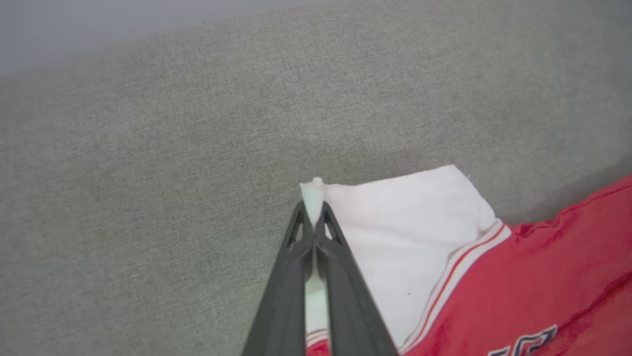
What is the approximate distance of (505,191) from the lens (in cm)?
21.2

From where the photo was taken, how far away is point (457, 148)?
0.216m

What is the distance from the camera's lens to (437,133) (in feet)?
0.712

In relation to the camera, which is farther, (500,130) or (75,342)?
(500,130)

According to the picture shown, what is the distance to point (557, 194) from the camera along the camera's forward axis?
21.8cm

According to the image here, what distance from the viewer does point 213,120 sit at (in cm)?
20.2

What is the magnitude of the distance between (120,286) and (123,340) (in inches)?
1.58

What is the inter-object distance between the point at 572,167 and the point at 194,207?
348 millimetres

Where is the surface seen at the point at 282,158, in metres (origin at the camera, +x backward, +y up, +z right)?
(-0.200, 0.009, -0.027)

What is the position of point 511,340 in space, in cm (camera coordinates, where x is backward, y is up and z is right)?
(-19.1, -14.2, 16.2)

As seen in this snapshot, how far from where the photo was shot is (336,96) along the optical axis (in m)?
0.215

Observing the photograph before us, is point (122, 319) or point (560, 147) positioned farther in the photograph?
point (560, 147)

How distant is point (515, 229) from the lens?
0.206 meters

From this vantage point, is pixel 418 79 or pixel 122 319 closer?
pixel 122 319

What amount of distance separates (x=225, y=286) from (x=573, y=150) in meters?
0.344

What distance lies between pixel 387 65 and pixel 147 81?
21.4 cm

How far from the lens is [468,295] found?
0.627ft

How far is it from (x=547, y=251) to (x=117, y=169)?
14.53 inches

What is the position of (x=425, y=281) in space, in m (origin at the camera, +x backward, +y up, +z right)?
(-0.181, -0.085, 0.083)

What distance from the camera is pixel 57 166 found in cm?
18.8

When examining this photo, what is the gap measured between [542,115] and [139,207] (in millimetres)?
375
